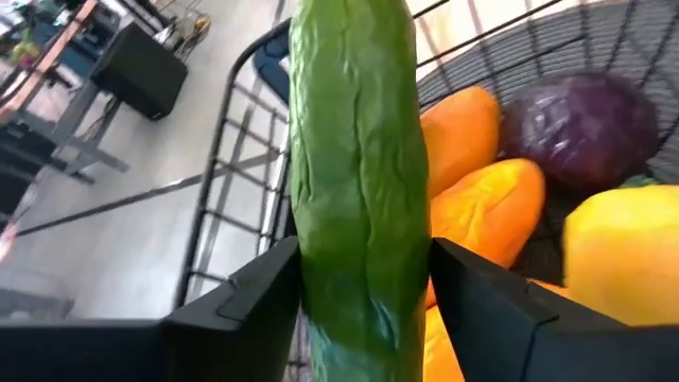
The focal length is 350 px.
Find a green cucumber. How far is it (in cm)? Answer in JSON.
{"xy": [355, 159], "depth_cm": 8.1}
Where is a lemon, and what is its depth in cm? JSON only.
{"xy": [626, 255], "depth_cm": 9.5}
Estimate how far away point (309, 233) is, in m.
0.086
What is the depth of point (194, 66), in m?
2.968
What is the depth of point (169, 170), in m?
2.278
